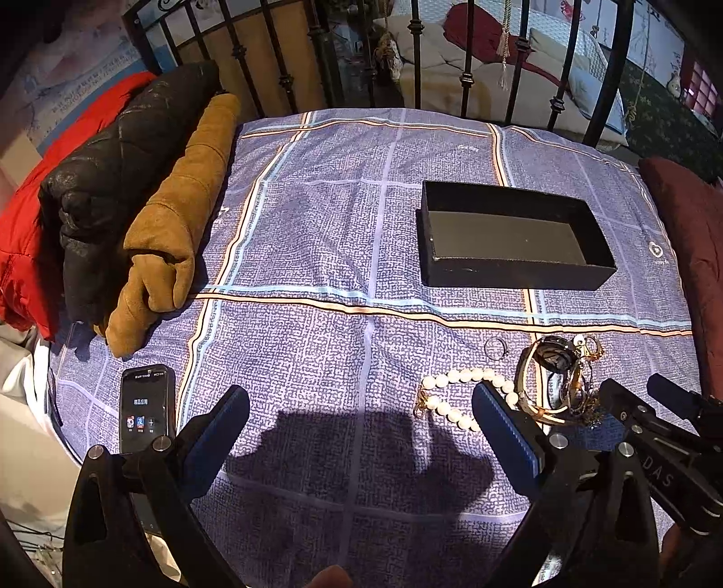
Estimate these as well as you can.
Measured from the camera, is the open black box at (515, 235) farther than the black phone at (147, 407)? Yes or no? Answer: Yes
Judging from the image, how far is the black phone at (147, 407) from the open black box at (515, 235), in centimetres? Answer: 40.2 cm
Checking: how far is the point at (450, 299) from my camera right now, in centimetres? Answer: 22.8 cm
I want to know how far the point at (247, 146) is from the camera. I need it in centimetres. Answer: 38.0 cm
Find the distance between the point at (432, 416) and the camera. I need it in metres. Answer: 0.180 m
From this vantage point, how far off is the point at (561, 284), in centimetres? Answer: 21.4 cm
